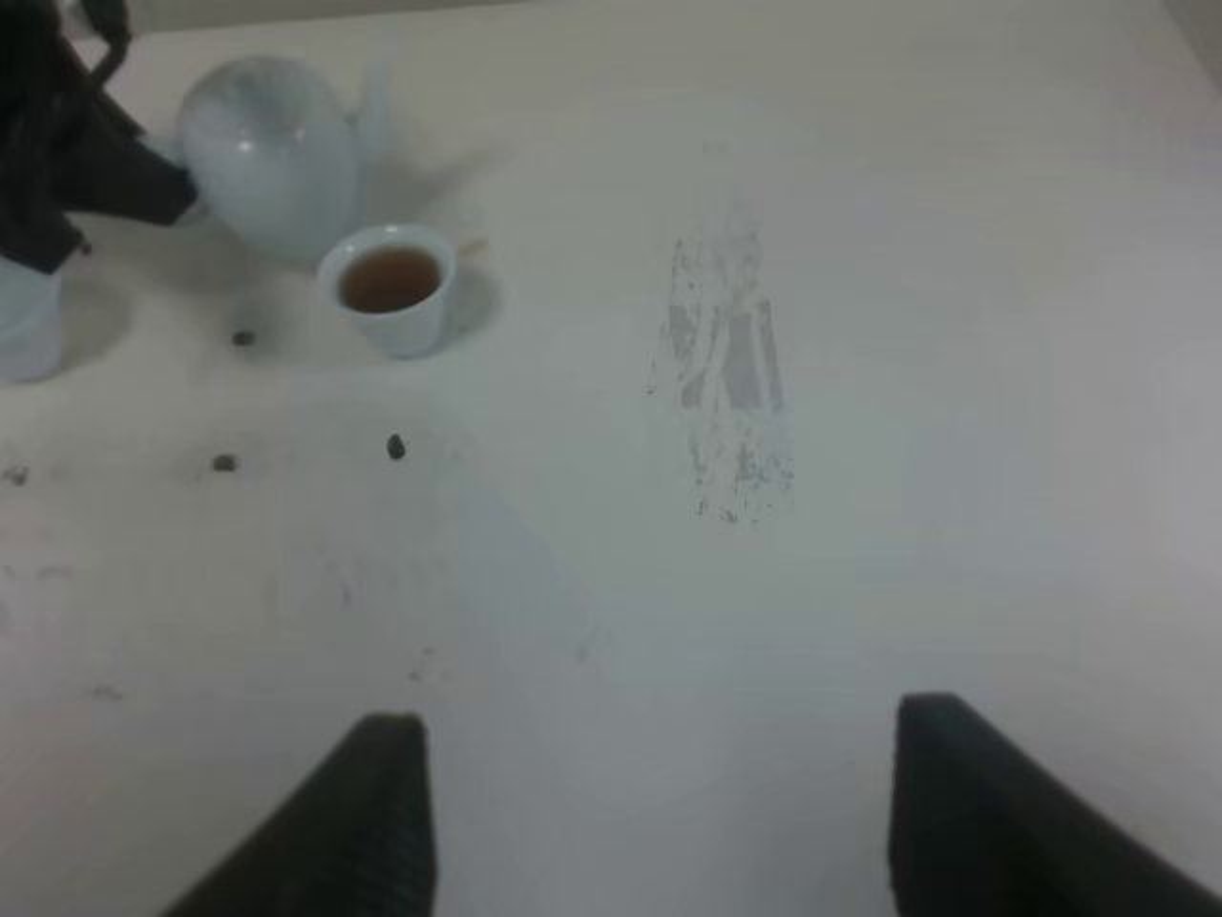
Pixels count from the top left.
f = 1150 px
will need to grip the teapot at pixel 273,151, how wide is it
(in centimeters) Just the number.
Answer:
8.0
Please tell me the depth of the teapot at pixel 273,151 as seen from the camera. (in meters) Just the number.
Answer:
0.462
